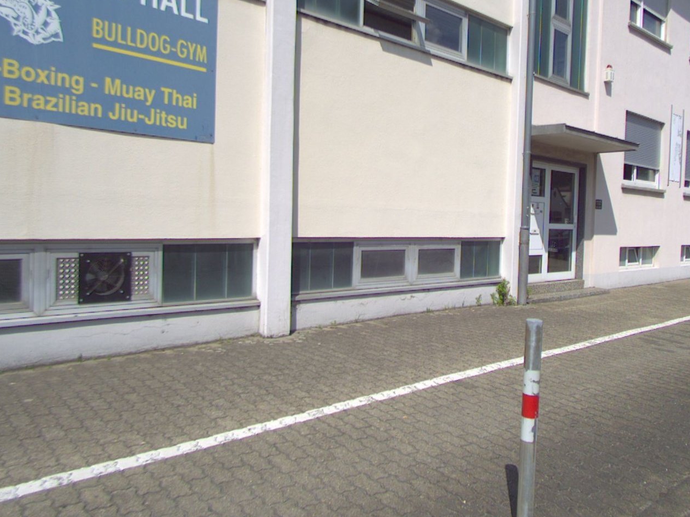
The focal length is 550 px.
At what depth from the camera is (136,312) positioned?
5.18m

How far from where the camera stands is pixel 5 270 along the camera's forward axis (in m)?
4.62

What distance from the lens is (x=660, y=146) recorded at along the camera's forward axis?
1185 centimetres

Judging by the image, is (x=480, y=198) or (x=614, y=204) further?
(x=614, y=204)

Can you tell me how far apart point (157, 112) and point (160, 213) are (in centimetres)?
90

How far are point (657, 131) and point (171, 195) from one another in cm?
1096

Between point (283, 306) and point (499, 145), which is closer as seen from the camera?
point (283, 306)

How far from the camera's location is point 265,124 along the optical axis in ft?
19.0

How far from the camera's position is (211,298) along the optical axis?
570 centimetres

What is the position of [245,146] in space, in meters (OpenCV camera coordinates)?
(-1.03, -1.12, 5.73)

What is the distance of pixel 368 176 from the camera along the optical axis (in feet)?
22.1

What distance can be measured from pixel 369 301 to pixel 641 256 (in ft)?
26.3

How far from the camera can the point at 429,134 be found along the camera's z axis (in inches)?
288

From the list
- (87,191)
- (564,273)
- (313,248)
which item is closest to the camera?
(87,191)

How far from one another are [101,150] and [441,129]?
433 cm

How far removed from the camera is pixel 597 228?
10213mm

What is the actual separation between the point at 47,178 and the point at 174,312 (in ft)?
5.13

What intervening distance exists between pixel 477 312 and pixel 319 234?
8.58 feet

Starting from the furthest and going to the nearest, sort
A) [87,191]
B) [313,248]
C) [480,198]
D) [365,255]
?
1. [480,198]
2. [365,255]
3. [313,248]
4. [87,191]

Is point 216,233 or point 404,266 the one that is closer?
point 216,233

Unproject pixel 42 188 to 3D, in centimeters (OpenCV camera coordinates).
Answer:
(-248, -56, 468)

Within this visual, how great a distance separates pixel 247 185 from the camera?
5.78 metres

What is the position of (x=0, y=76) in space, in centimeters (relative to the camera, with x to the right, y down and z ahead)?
(-267, -137, 442)
